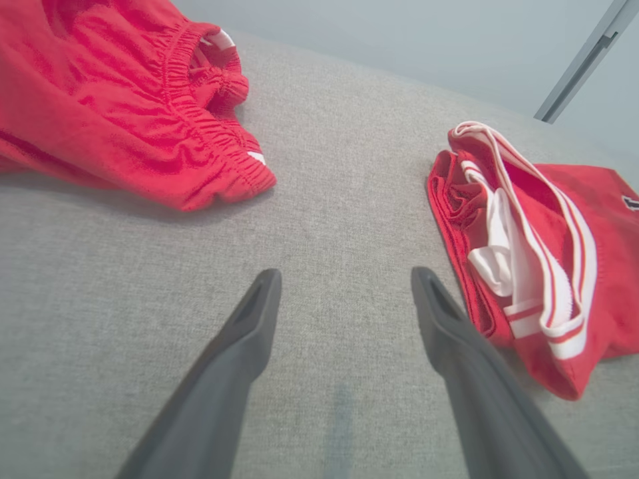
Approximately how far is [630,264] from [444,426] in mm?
163

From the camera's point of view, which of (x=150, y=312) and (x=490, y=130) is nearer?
(x=150, y=312)

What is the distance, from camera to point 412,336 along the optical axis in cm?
17.2

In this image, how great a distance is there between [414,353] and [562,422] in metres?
0.096

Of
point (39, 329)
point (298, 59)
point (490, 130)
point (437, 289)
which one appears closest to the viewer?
point (437, 289)

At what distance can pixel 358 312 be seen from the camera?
6.78 inches

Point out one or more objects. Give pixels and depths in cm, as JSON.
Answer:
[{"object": "garment", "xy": [592, 266], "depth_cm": 17.9}]

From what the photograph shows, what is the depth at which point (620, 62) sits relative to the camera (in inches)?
25.05

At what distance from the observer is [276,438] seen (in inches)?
5.55

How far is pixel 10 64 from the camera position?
0.142m

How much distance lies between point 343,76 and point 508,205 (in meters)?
0.244

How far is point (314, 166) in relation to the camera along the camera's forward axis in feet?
0.749

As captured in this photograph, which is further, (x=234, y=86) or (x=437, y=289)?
(x=234, y=86)

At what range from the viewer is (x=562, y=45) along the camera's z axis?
62.8 centimetres

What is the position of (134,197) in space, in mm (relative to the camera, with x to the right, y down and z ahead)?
(-97, -22, 181)

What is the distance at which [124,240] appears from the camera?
167mm

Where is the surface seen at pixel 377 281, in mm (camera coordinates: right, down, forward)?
(33, 24, 184)

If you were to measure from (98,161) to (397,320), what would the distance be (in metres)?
0.162
